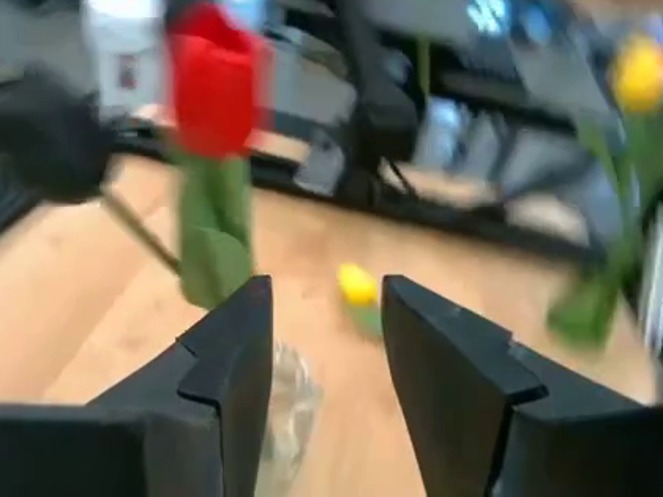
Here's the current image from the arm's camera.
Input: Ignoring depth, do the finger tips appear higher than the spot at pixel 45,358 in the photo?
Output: yes
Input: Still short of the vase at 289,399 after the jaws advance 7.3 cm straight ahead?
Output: yes
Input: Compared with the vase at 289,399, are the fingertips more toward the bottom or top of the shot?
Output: top
